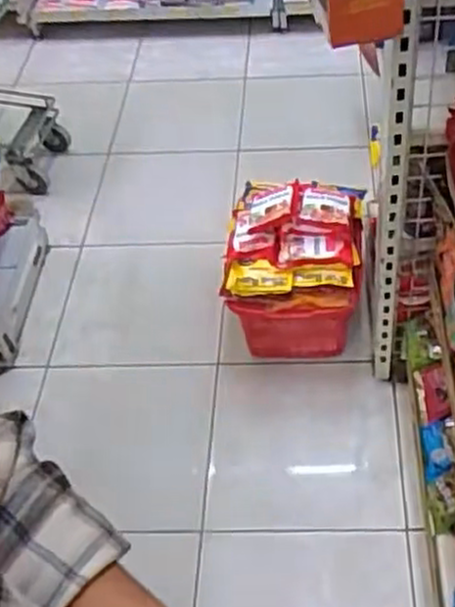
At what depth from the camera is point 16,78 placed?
2.634m

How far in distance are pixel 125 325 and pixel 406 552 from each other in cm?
84.8

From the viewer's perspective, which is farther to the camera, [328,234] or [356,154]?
[356,154]

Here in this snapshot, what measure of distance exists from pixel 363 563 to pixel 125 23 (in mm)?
1978

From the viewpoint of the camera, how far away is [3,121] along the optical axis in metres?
2.228

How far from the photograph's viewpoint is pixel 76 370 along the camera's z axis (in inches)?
68.94

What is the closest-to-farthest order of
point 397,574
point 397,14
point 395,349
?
point 397,14 < point 397,574 < point 395,349

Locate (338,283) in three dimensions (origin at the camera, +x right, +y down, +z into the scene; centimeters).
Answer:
(22.1, -4.0, 147.8)

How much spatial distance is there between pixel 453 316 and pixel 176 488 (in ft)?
2.549

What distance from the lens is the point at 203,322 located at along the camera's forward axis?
5.933 feet

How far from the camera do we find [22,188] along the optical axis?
208.3cm

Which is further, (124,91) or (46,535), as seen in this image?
(124,91)

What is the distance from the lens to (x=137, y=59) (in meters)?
2.566

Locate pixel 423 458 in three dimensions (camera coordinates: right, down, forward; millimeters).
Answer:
(355, 280, 1341)

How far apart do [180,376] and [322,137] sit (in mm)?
870

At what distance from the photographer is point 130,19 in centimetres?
260.3

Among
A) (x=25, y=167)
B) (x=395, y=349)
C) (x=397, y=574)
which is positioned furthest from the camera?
(x=25, y=167)

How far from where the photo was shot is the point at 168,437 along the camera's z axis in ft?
5.562

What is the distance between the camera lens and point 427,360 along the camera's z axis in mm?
1452

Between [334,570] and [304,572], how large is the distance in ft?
0.190

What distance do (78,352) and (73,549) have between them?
4.698 ft

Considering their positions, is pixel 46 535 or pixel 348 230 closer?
pixel 46 535

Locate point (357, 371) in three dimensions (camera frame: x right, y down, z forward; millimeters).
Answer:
(293, 152, 1670)
